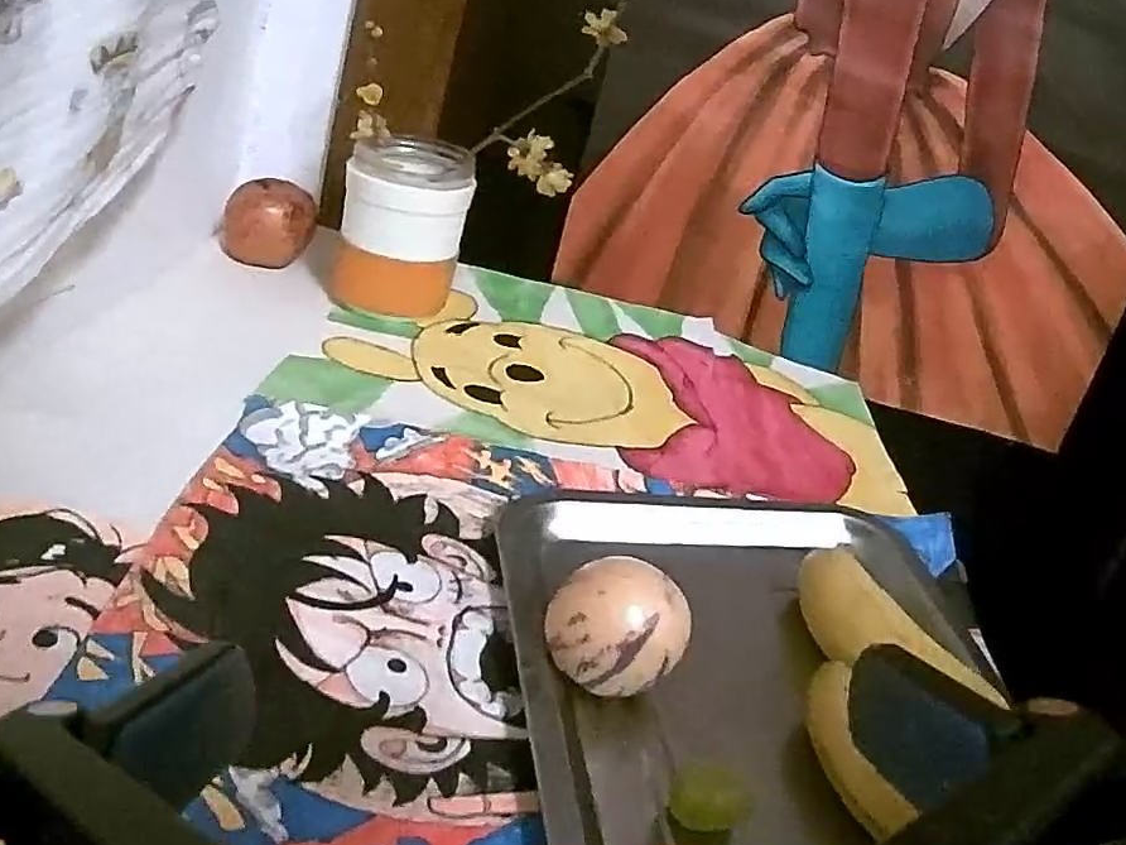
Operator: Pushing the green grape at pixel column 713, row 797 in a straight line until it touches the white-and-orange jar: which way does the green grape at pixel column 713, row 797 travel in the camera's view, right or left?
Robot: left
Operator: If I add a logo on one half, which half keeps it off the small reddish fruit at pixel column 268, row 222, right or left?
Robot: right
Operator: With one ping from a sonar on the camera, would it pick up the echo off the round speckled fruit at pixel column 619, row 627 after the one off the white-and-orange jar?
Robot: no
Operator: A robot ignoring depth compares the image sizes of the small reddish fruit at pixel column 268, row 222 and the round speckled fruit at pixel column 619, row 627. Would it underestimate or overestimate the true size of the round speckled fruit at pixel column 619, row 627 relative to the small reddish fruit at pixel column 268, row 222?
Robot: overestimate
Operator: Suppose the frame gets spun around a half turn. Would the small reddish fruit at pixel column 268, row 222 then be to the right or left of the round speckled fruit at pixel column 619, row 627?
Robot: right
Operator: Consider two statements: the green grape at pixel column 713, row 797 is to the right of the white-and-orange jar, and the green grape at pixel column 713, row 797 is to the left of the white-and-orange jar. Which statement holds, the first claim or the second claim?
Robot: the first claim
